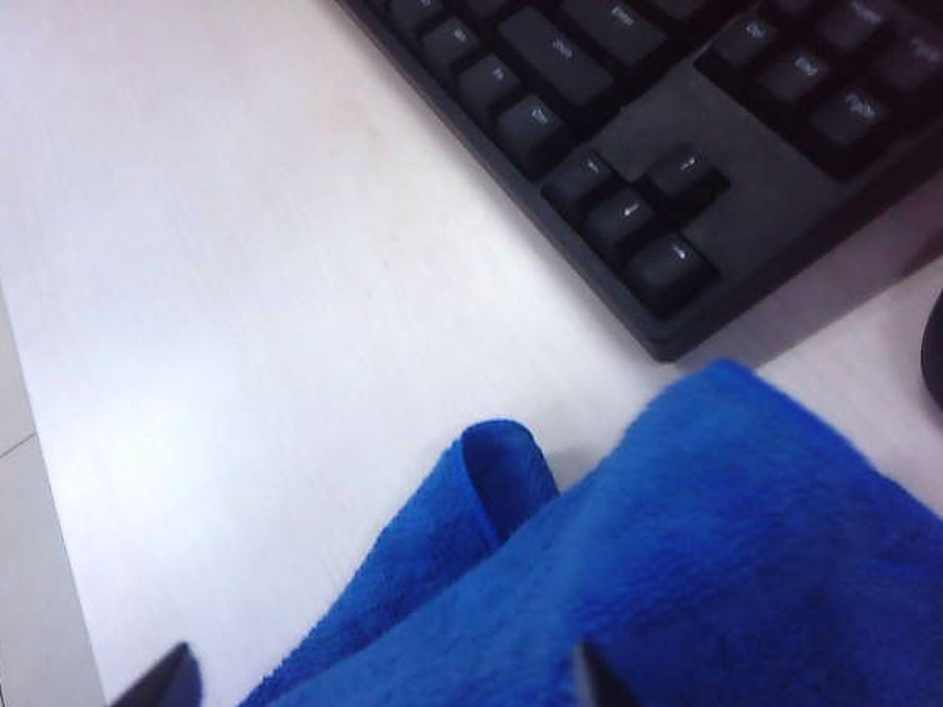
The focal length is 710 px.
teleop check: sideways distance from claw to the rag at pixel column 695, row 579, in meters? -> right: 0.050 m
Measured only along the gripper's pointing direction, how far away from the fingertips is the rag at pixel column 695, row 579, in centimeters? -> ~2.5 cm
